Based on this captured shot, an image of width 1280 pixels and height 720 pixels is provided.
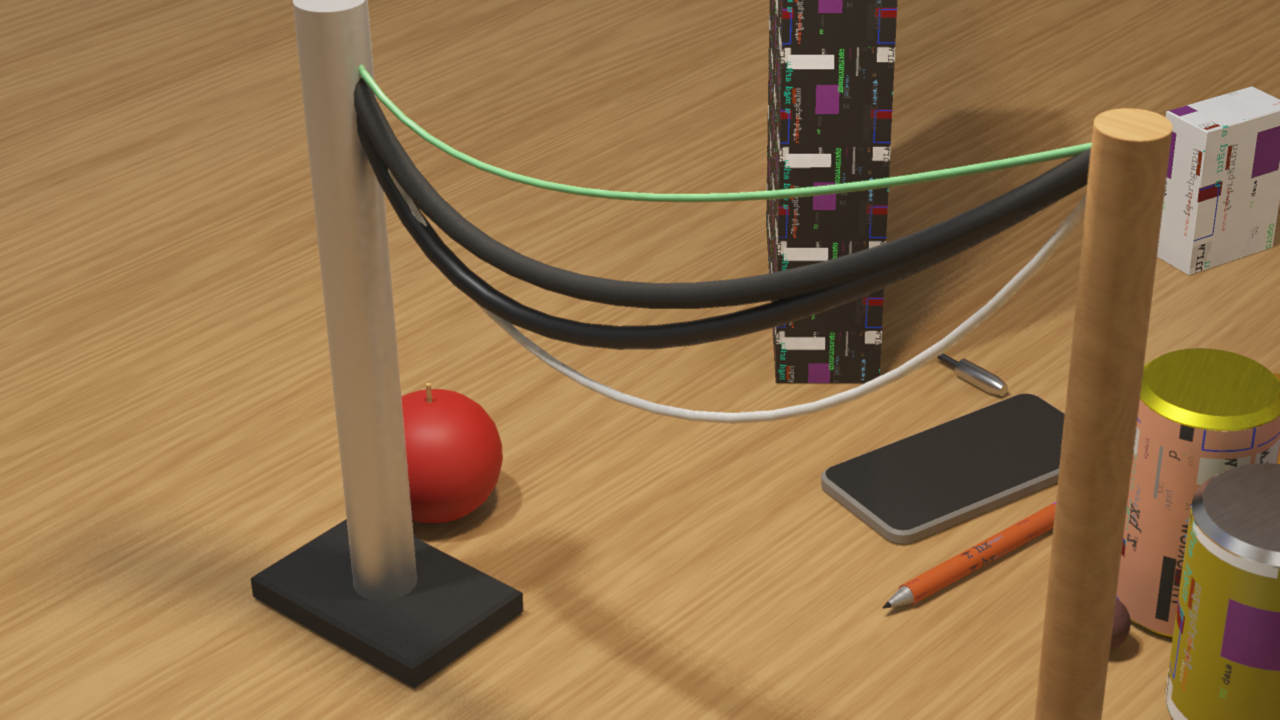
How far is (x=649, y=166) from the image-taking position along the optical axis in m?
1.44

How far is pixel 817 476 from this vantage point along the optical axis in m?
1.12

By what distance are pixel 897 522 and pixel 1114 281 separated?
416 mm

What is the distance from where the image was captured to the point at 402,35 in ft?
5.37

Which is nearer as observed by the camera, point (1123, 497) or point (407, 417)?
point (1123, 497)

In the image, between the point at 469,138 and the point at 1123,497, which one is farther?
the point at 469,138

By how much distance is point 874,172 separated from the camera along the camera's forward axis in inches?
44.41

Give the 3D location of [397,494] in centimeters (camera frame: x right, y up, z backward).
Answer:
(-11.0, -6.1, -98.2)

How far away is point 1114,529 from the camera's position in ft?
2.34

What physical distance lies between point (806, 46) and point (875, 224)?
108 millimetres

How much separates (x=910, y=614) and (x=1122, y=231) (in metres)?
0.40

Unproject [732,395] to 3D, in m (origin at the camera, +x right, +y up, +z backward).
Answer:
(0.051, -0.019, -1.186)

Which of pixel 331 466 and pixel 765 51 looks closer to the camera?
pixel 331 466

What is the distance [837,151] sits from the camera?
112.2cm

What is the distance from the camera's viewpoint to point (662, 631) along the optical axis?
1008 millimetres

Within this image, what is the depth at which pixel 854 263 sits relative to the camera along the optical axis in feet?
2.42

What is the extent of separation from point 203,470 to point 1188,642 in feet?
1.68
